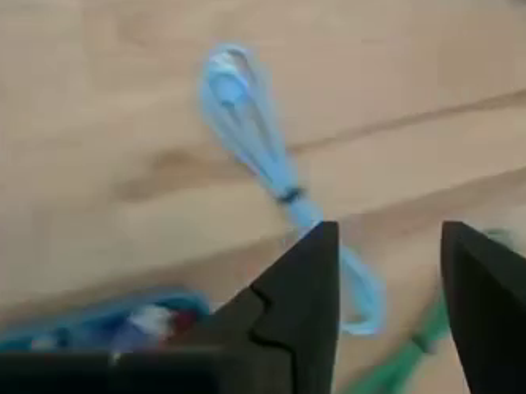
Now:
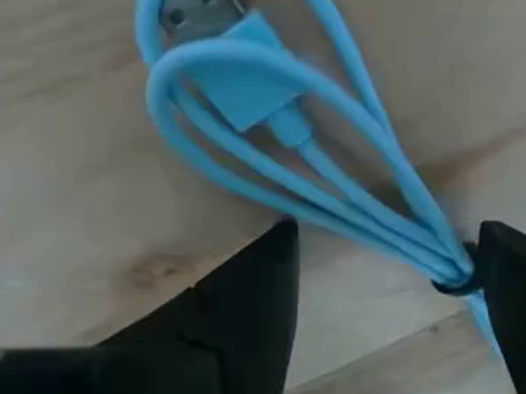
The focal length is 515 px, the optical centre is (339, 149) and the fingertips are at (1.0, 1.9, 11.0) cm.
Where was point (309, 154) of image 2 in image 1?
[245, 122]
